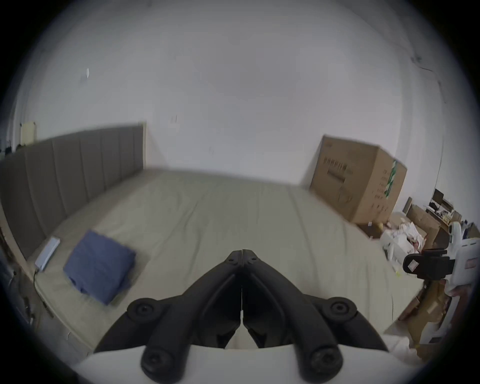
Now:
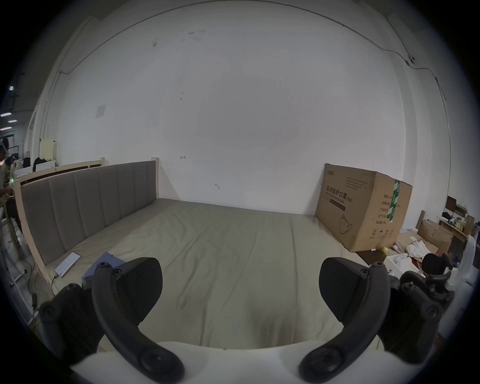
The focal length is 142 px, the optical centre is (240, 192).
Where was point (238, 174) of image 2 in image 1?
[234, 140]
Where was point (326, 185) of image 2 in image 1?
[324, 157]
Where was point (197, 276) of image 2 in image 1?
[203, 248]
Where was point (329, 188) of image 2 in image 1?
[327, 160]
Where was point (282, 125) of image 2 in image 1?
[283, 92]
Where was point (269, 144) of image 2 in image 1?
[268, 110]
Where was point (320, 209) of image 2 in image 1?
[315, 180]
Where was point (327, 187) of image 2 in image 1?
[325, 159]
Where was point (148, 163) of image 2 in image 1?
[135, 127]
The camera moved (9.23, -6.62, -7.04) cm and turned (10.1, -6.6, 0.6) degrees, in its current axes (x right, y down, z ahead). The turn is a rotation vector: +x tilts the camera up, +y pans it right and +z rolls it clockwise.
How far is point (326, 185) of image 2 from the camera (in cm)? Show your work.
Same point in image 1: (324, 157)
Lens distortion: too large to triangulate
Depth by eye ~ 107.8 cm
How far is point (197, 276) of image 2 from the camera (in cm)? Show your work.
Same point in image 1: (203, 248)
Lens distortion: too large to triangulate
Depth by eye ~ 45.2 cm
